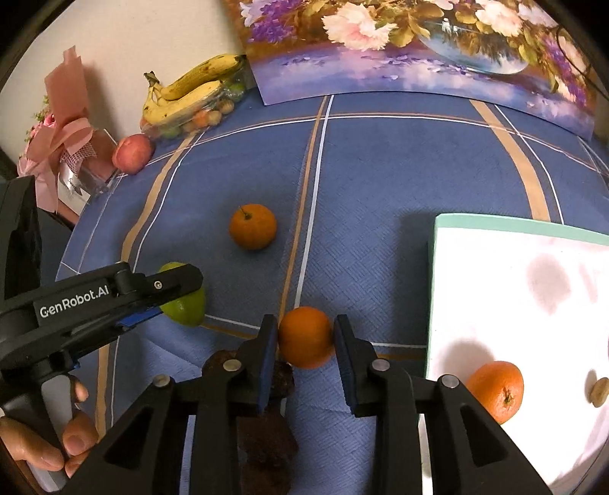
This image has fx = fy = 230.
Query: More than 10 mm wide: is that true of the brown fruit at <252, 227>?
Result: yep
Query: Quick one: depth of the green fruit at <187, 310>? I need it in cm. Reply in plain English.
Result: The camera sees the green fruit at <187, 310> at a depth of 14.1 cm.
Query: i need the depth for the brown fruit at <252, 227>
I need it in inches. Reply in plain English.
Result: Along the camera's viewing axis, the brown fruit at <252, 227> is 6.4 in out.
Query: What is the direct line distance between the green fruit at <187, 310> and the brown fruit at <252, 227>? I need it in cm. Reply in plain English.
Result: The direct distance between the green fruit at <187, 310> and the brown fruit at <252, 227> works out to 7.3 cm.
